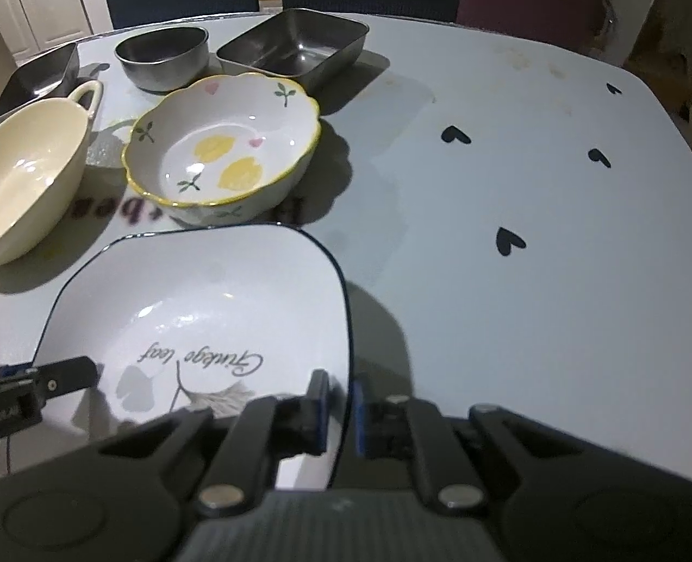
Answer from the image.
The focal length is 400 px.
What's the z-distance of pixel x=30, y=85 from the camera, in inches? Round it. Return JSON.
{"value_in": 14}
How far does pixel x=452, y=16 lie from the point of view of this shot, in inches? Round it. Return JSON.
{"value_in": 29}
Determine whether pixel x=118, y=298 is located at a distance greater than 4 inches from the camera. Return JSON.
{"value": true}
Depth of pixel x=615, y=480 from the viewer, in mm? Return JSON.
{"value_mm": 52}
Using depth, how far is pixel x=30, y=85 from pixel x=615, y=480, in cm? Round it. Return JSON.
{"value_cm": 63}
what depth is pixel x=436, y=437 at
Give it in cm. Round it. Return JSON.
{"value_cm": 8}
